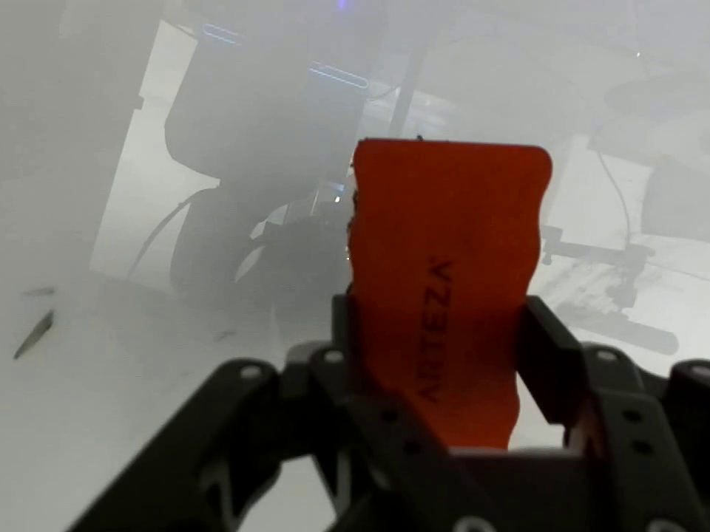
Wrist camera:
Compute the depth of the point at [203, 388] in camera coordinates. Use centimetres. about 11.1 cm
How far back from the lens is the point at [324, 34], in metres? about 0.281 m
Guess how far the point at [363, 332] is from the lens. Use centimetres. about 15.5 cm
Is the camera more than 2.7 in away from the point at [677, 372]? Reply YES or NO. YES
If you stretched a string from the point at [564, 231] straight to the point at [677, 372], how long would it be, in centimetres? about 18.5 cm
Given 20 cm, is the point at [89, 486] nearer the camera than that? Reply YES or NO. NO
